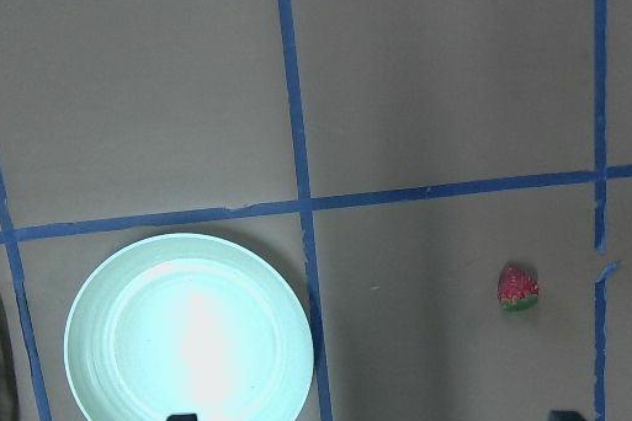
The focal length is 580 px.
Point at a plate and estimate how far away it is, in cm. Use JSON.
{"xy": [185, 323], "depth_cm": 46.9}
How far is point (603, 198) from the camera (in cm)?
46.5
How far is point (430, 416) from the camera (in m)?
0.50
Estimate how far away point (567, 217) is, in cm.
46.7
